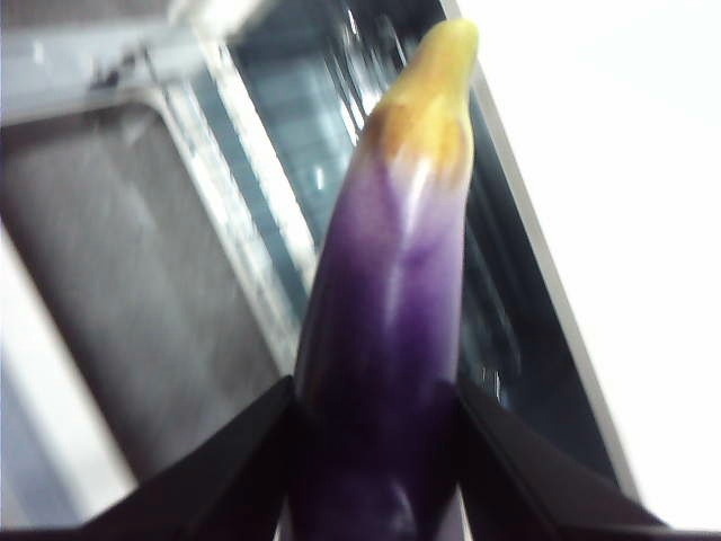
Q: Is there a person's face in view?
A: No, no face is visible.
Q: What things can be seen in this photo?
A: A purple eggplant with a yellowish end, two dark gripper fingers, a dark panel with a light frame, a dark glossy surface with reflections, and a bright white area.
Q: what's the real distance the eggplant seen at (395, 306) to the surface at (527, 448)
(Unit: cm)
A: Looks like 3.2 centimetres.
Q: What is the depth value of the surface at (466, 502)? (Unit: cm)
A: About 10.1 centimetres.
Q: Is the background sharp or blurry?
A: Blurry, with overexposed white areas
